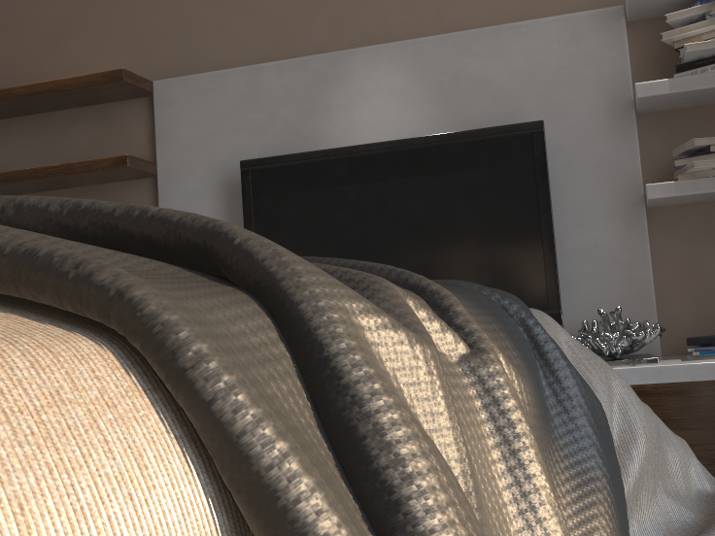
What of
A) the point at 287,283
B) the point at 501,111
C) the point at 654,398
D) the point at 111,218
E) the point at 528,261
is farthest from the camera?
the point at 501,111

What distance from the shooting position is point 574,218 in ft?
9.36

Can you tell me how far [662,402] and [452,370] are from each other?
1982mm

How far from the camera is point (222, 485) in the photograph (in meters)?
0.37

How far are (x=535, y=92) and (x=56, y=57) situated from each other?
6.54 ft

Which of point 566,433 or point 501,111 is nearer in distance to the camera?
point 566,433

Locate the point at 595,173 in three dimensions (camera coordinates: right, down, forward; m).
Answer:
(0.81, -0.32, 2.84)

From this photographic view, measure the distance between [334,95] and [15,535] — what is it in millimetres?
2974

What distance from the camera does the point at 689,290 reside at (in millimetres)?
2764

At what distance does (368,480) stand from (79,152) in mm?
3400

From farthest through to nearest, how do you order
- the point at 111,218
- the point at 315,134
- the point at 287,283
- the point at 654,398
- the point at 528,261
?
the point at 315,134
the point at 528,261
the point at 654,398
the point at 111,218
the point at 287,283

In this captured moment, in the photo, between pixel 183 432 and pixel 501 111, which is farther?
pixel 501 111

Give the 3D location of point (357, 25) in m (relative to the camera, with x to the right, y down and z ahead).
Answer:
(0.00, -0.91, 3.19)

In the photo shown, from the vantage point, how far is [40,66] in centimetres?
364

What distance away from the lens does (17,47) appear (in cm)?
368

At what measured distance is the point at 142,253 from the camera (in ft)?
1.67

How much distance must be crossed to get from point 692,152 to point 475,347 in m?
2.31

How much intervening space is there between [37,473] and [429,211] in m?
2.62

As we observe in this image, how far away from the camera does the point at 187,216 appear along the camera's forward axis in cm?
49

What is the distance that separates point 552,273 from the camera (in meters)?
2.73

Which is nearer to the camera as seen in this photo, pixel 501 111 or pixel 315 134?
pixel 501 111

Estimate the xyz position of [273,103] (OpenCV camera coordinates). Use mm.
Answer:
(-314, -621, 3240)

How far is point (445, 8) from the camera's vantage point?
3.08 metres
